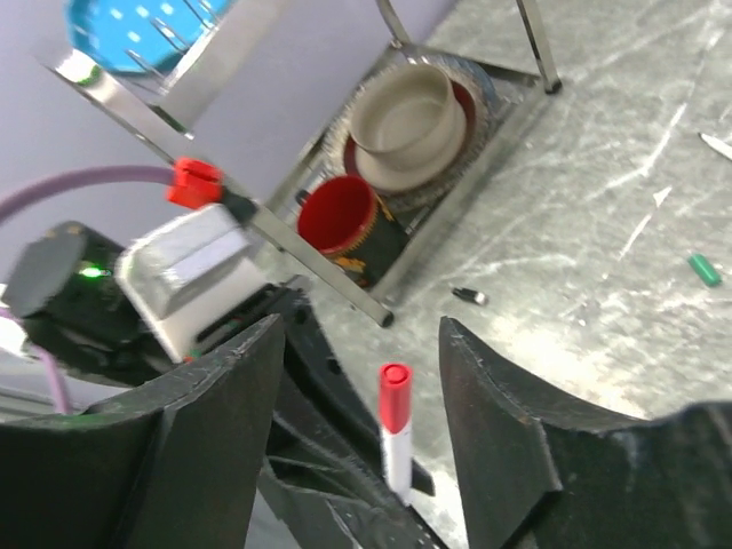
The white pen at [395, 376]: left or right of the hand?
right

